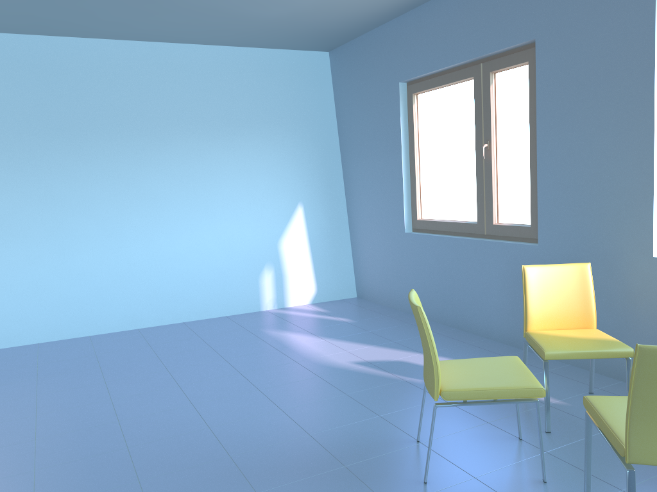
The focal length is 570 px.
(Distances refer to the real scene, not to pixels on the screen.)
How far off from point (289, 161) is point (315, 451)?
11.5 feet

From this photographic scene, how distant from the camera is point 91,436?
280 cm

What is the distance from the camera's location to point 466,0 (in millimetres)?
3946

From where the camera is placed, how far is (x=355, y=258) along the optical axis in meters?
5.73

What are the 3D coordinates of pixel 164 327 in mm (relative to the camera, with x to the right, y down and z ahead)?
(-1433, 709, 4972)

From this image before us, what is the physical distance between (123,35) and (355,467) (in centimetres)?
407

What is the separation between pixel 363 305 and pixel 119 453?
122 inches

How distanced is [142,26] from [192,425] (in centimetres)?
326

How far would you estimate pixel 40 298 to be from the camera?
15.2ft

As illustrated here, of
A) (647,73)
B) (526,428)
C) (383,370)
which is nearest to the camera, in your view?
(526,428)

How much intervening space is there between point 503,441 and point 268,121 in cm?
386

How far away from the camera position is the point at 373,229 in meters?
5.36

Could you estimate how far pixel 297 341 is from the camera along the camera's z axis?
428cm

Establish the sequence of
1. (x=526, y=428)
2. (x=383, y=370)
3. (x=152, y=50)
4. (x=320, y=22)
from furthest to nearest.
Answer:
1. (x=152, y=50)
2. (x=320, y=22)
3. (x=383, y=370)
4. (x=526, y=428)

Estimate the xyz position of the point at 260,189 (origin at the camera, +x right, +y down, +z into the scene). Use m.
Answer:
(-0.64, -0.53, 5.40)

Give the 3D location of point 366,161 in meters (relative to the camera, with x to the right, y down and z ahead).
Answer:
(0.35, -0.80, 5.36)

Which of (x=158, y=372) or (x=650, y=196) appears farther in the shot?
(x=158, y=372)

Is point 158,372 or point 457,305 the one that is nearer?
point 158,372

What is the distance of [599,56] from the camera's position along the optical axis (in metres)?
3.07

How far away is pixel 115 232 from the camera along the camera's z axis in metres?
4.82

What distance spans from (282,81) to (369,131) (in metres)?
1.04

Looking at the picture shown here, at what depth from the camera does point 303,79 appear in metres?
5.67

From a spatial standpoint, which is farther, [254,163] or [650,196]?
[254,163]
